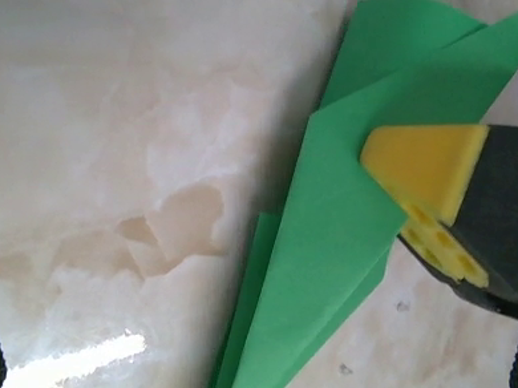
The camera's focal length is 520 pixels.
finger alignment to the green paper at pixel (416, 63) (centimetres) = 6.0 right, 1.9 up
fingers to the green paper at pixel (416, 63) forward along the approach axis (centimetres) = 12.5
